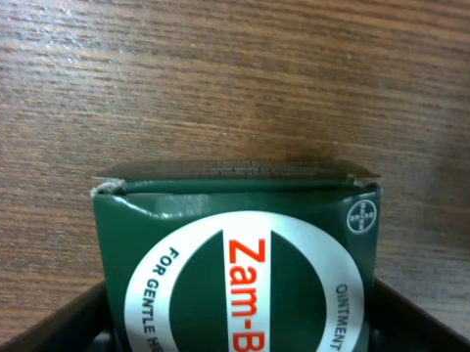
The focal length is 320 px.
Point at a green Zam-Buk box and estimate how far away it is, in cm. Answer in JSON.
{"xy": [238, 239], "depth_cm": 6.8}
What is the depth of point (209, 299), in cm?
7.1
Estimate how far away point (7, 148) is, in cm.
9.0
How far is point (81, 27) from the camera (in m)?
0.084
